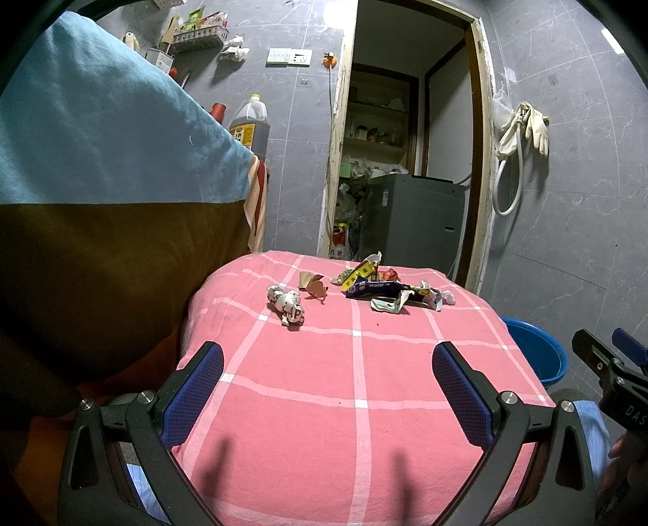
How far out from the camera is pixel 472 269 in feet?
3.325

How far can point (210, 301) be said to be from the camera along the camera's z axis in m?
0.272

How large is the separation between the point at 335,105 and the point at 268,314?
33.21 inches

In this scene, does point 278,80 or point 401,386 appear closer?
point 401,386

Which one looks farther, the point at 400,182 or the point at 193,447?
the point at 400,182

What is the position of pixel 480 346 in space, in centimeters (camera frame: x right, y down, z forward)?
(19.3, 9.2, 25.5)

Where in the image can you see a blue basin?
(534,356)

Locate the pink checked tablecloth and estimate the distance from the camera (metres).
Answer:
(357,376), 0.200 metres

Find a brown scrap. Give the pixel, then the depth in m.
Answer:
(314, 286), 0.340 m

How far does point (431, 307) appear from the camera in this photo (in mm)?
349

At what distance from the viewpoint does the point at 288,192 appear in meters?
0.848

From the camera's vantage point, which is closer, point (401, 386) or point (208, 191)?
point (401, 386)

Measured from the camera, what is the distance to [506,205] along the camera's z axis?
88.2 cm

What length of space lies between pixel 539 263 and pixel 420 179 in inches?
30.17

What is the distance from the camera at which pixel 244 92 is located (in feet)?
2.372

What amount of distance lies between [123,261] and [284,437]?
18.9 centimetres

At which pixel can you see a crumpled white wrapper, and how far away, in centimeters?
[288, 308], 26.8 centimeters

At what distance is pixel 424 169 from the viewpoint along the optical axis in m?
1.882

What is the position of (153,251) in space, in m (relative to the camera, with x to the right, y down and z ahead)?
(-0.174, -0.021, 0.207)

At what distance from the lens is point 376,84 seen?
1.827 meters

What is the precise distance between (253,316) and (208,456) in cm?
17.2
